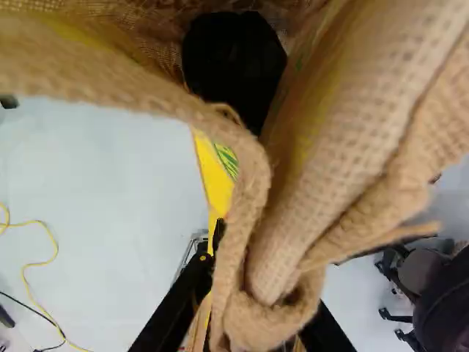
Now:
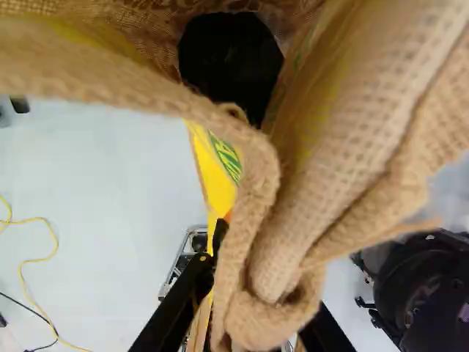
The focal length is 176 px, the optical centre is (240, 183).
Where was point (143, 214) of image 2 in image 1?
[144, 217]
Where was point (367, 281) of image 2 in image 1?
[394, 292]
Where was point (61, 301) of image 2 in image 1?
[65, 304]
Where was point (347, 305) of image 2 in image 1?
[370, 316]
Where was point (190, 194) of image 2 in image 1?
[194, 196]
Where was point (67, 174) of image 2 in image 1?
[61, 174]
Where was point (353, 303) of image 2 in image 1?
[377, 315]
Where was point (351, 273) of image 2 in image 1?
[376, 283]
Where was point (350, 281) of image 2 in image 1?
[375, 292]
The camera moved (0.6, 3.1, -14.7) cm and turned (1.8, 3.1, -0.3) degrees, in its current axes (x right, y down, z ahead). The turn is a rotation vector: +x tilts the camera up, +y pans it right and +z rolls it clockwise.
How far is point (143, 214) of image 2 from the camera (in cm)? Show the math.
Match in image 1: (144, 217)
Lens distortion: small
Without the rotation = (144, 217) rotated by (-1.8, -3.1, 0.3) degrees = (130, 223)
Disparity in x = 130 - 143 = -13 px
Pixels from centre = 130 - 240 = -110 px
Depth = (focal length * move right - pixels from centre * move ahead) / disparity = (176 * 0.6 - (-110) * (-14.7)) / (-13) = (105.6 - 1617) / (-13) = -1511.4 / (-13) = 116.3 cm
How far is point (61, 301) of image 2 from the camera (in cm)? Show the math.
Match in image 1: (65, 304)
Lens distortion: too large to triangulate
Depth ~ 137.0 cm
